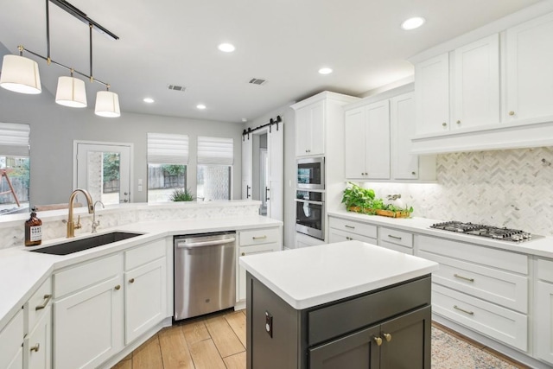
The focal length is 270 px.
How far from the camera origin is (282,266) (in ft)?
4.55

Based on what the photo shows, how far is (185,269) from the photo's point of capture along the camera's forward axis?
2570mm

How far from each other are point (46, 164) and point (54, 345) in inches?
169

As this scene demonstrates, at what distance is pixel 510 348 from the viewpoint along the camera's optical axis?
82.6 inches

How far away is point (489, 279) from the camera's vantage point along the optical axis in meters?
2.16

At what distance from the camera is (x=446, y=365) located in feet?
6.71

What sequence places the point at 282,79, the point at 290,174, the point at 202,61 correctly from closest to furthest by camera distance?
the point at 202,61 < the point at 282,79 < the point at 290,174

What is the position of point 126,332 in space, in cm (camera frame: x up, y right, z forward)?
(-114, -116, 209)

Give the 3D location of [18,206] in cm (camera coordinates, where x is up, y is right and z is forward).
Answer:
(-36, -414, 433)

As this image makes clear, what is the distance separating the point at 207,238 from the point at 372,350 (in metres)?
1.84

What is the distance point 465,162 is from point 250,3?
2.64 meters

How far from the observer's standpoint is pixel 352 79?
3584 mm

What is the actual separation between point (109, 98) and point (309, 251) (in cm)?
200

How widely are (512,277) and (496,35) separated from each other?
6.33 ft

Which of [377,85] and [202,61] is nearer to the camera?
[202,61]

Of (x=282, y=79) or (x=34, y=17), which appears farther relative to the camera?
(x=282, y=79)

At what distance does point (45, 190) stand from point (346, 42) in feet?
17.5

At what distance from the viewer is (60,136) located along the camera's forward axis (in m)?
4.83

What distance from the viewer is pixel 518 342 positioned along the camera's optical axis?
2.01 meters

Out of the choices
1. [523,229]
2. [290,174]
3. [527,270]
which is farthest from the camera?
[290,174]

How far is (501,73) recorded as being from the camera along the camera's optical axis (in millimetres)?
2197

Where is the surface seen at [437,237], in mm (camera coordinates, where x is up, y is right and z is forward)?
(-489, 1495, 2502)

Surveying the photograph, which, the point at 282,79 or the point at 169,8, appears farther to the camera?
the point at 282,79
